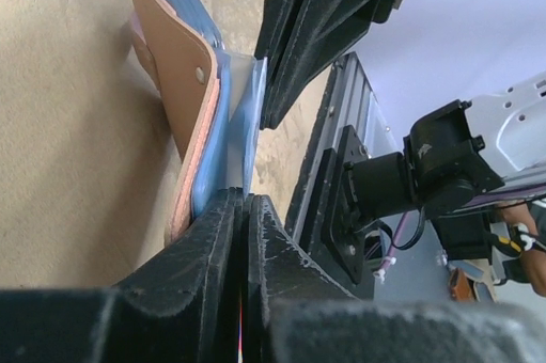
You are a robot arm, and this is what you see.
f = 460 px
- fingertip distance (the card holder seen at x=177, y=68): 0.067 m
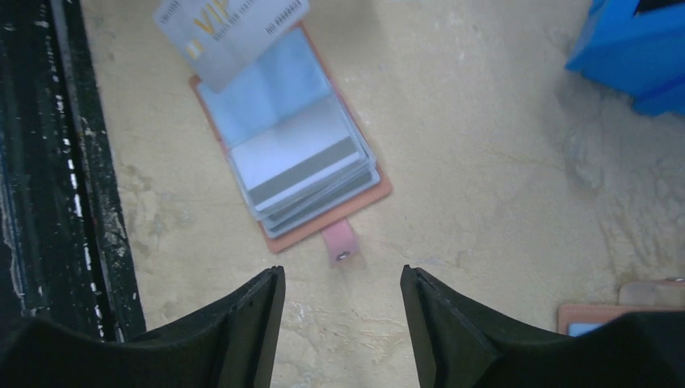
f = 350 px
- fingertip distance (the credit card seen at x=230, y=28): 0.140 m
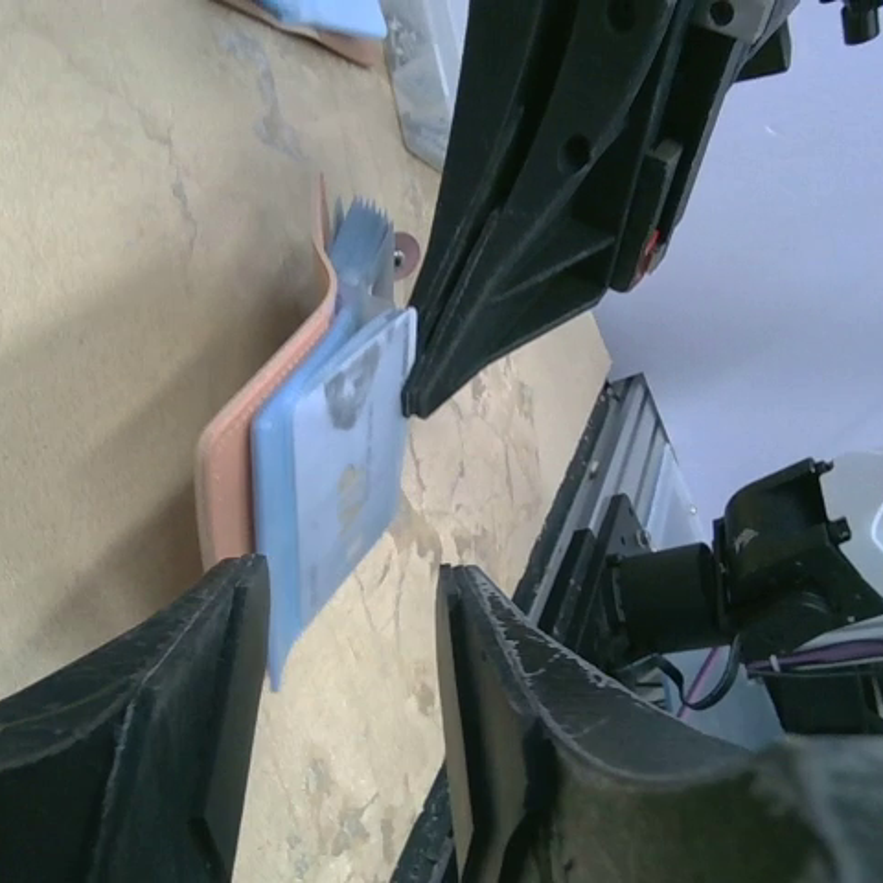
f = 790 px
- fingertip distance (the pale blue card seen at x=337, y=470): 0.055 m
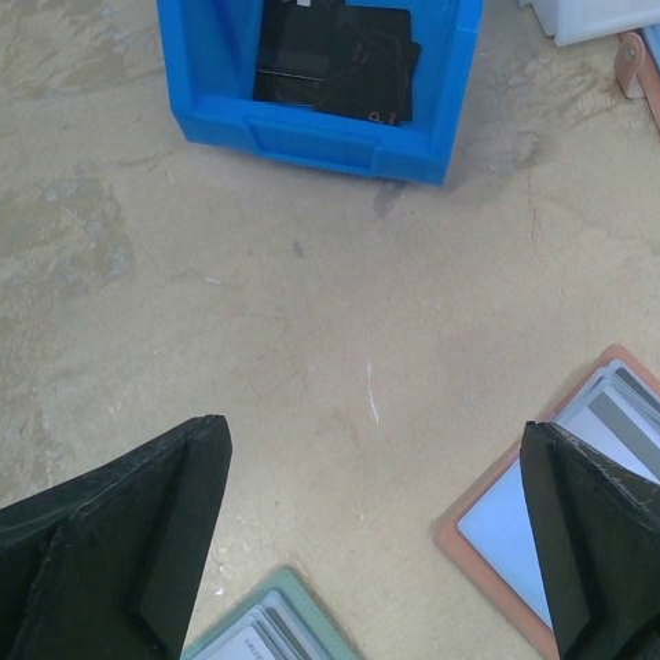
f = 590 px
- fingertip distance (the card holder seen at x=494, y=530): 0.197 m
